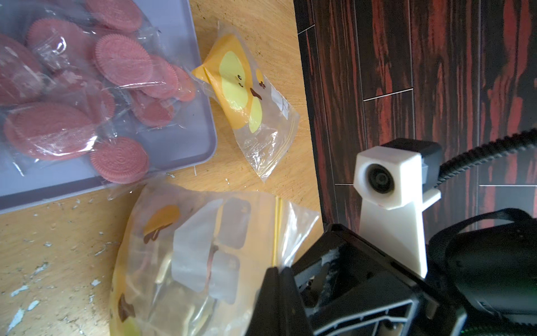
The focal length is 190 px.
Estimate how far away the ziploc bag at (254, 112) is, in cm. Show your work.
Actual size ≈ 19.7 cm
Edges: (209, 52), (284, 153)
Size in pixels = √((284 − 209)² + (153 − 52)²) = 126 px
Distance from the camera = focal length × actual size ÷ size in pixels = 190 × 19.7 ÷ 126 = 29.7 cm
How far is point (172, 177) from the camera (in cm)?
24.3
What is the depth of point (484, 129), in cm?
40.5
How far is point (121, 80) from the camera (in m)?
0.176
